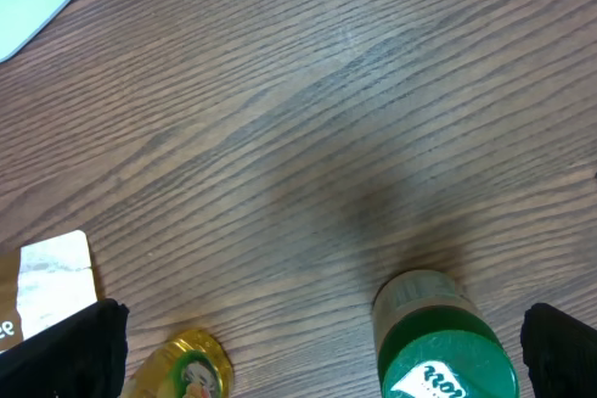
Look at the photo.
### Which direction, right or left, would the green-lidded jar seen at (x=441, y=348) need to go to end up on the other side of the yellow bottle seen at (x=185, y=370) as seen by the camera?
left

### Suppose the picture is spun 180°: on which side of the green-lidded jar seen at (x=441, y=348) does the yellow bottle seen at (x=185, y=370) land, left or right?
right

